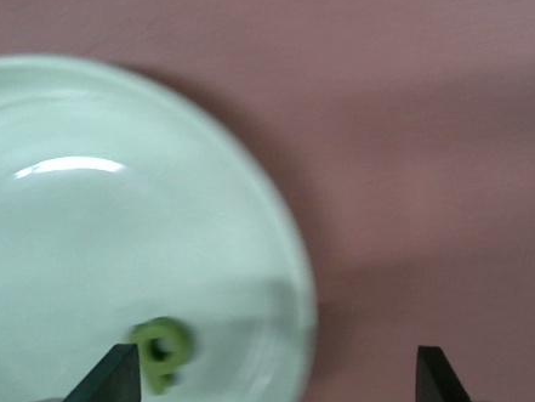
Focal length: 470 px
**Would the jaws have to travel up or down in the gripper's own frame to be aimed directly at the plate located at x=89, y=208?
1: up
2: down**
1

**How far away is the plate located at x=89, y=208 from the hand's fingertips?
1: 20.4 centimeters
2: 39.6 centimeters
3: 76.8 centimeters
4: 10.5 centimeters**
4

